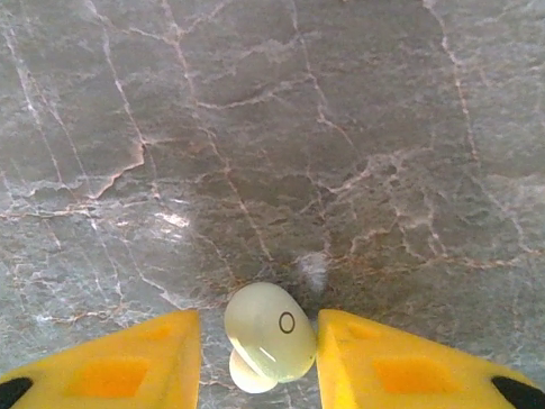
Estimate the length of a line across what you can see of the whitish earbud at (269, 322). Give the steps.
Real span ≈ 2.1 cm
Opposite edges: (264, 282), (277, 385)
Apparent span = √((277 − 264)² + (385 − 282)²) = 104 px
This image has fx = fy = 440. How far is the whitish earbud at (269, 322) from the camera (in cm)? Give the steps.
Depth = focal length × real span ÷ apparent span = 440 × 2.1 ÷ 104 = 8.9 cm
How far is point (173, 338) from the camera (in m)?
0.076
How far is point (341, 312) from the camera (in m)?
0.086
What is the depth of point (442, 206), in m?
0.081
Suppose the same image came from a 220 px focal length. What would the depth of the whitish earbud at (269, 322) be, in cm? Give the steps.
Depth = focal length × real span ÷ apparent span = 220 × 2.1 ÷ 104 = 4.4 cm
